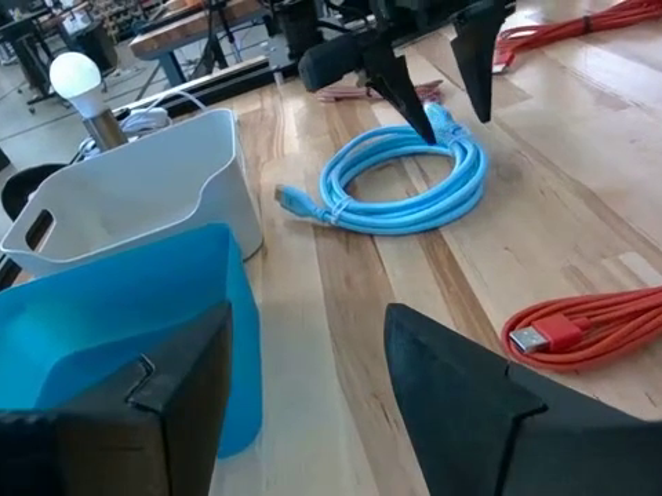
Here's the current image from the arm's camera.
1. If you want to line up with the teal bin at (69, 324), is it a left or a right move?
left
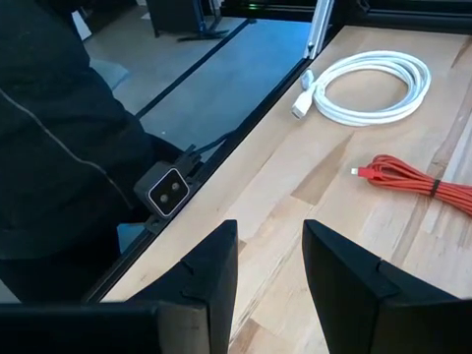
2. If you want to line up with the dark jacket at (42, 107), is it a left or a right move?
left
